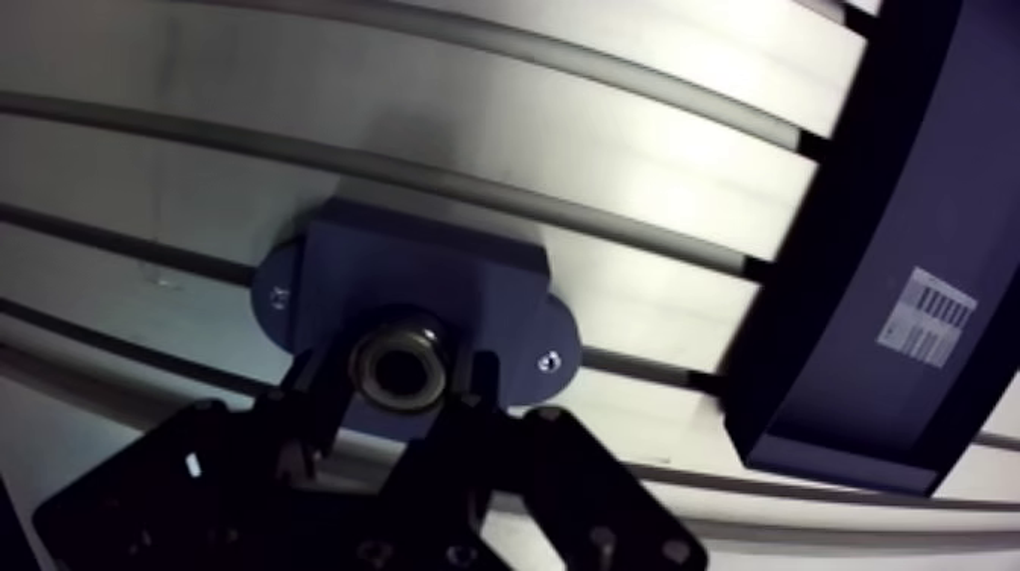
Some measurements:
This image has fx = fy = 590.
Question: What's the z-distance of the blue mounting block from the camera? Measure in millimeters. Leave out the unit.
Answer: 170

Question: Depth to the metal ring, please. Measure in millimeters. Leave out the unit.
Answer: 178

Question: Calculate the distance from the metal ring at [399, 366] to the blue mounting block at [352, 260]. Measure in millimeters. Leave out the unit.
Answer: 36

